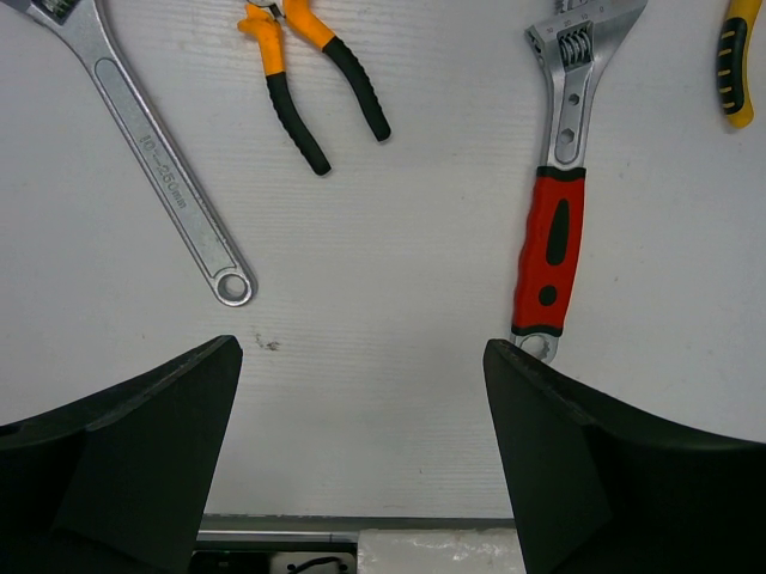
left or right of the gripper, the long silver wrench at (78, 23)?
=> left
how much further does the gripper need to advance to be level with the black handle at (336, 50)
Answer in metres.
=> about 0.18 metres
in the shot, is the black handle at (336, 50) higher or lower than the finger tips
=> higher
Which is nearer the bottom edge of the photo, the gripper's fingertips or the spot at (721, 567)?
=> the spot at (721, 567)
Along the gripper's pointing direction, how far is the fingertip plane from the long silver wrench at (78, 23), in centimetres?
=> about 19 centimetres
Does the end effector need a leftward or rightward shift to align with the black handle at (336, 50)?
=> left
